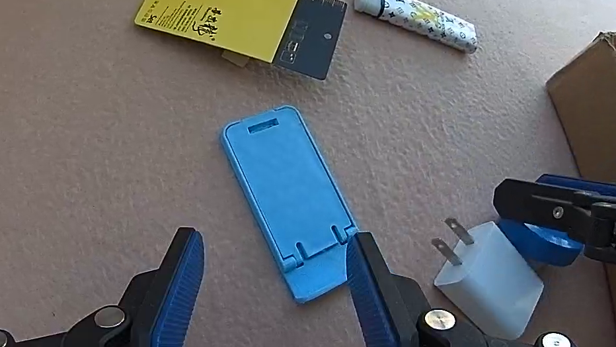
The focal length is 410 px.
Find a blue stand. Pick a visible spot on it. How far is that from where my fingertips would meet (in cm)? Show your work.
Where the fingertips would meet: pixel (274, 238), depth ≈ 13.1 cm
Blue stand: pixel (283, 198), depth ≈ 15.9 cm
Ahead = object depth − fingertip depth = 15.9 − 13.1 = 2.8 cm
Right of the fingertips ≈ 0.3 cm
Down from the fingertips ≈ -0.9 cm
Distance = √(ahead² + right² + down²) = √(2.8² + 0.3² + (-0.9)²) = 3.0 cm
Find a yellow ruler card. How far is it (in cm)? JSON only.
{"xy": [237, 16], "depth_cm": 18.2}
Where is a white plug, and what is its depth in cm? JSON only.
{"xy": [492, 281], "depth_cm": 14.7}
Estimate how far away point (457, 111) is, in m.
0.210
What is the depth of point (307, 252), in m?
0.152
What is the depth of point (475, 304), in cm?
14.5
